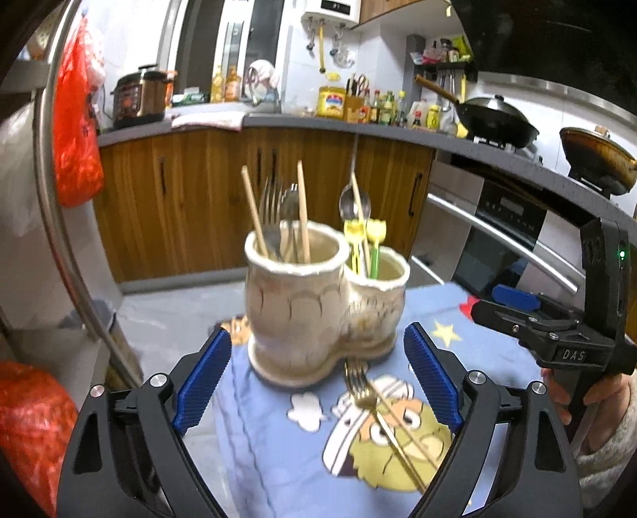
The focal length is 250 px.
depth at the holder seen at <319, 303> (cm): 18.4
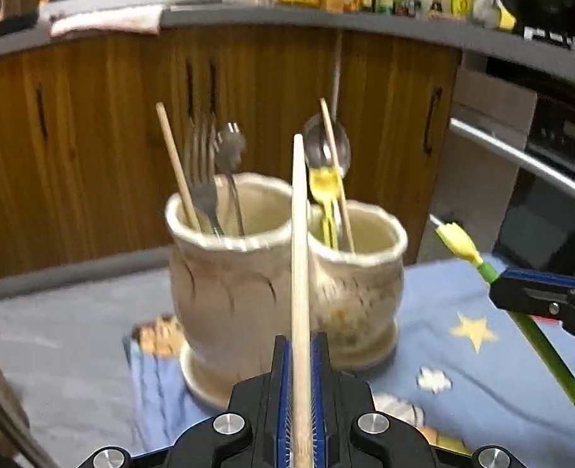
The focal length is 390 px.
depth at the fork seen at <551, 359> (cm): 16.6
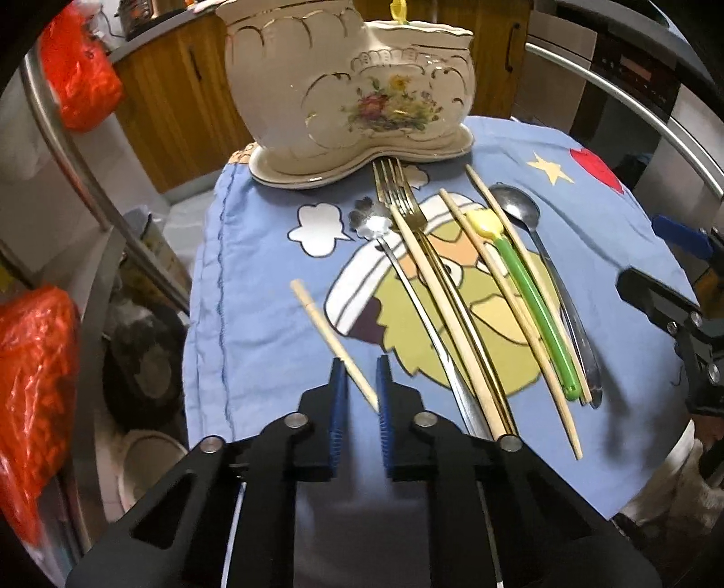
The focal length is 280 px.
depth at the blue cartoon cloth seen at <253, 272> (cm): 15.9
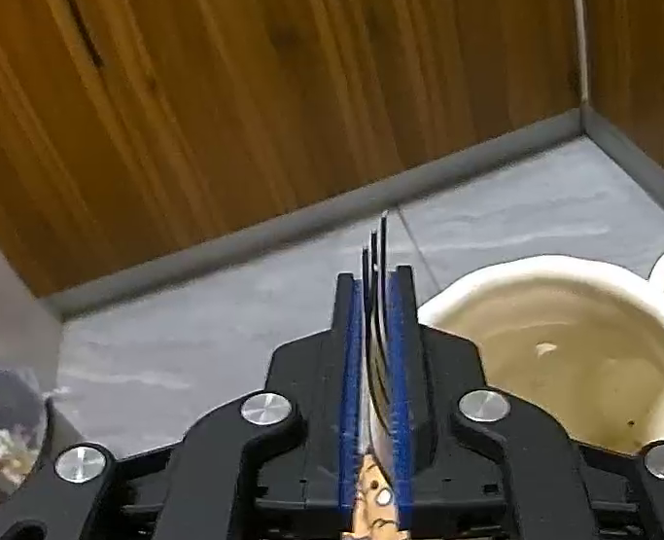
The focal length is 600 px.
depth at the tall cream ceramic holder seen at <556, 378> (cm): 17.4
